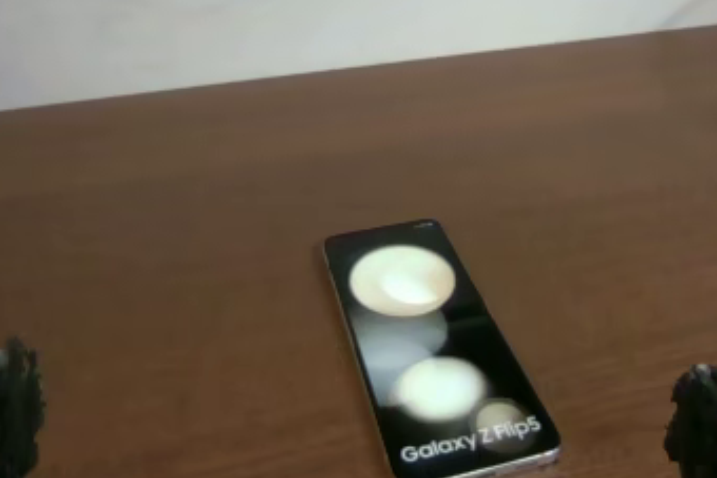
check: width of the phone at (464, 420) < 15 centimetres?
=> yes
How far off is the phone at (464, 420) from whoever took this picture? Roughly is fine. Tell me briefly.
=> The camera is separated from the phone at (464, 420) by 0.29 metres.
